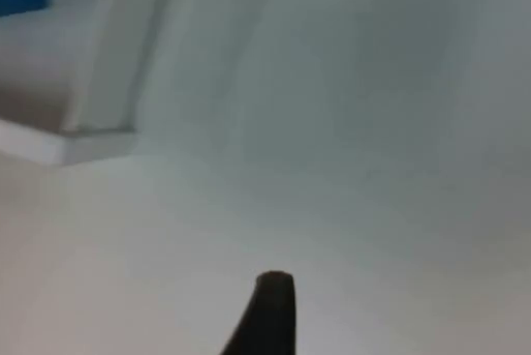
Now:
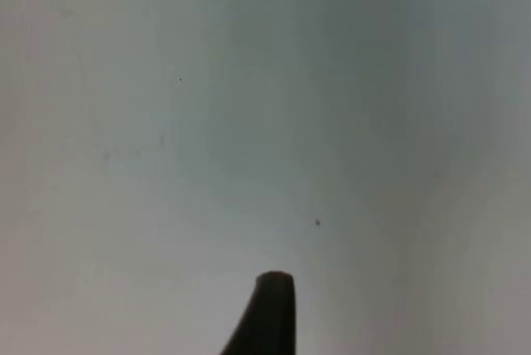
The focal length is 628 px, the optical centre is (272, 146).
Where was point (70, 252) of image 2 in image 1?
[291, 264]
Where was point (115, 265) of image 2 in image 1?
[336, 287]
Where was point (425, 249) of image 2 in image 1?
out of view
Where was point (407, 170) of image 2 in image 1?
out of view
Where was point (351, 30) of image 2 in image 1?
out of view
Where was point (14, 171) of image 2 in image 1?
[245, 169]
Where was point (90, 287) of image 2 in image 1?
[307, 305]
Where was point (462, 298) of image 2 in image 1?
out of view
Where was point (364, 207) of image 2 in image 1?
out of view
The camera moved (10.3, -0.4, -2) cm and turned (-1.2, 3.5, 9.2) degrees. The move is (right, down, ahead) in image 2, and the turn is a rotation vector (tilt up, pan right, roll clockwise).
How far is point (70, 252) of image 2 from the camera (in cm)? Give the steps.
Same point in image 1: (291, 264)
Lens distortion: small
Corrected for the turn = (291, 264) rotated by (1.2, -3.5, -9.2) degrees = (270, 249)
Shift in x = 270 - 70 = 200 px
Pixels from centre = 270 - 272 = -2 px
Depth = (focal length · move right - pixels from centre · move ahead) / shift = (628 · 10.3 - (-2) · (-2)) / 200 = (6468.4 - 4) / 200 = 6464.4 / 200 = 32.3 cm
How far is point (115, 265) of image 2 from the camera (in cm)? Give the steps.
Same point in image 1: (336, 287)
Lens distortion: small
Corrected for the turn = (336, 287) rotated by (1.2, -3.5, -9.2) degrees = (318, 264)
Shift in x = 318 - 115 = 203 px
Pixels from centre = 318 - 272 = 46 px
Depth = (focal length · move right - pixels from centre · move ahead) / shift = (628 · 10.3 - 46 · (-2)) / 203 = (6468.4 - (-92)) / 203 = 6560.4 / 203 = 32.3 cm
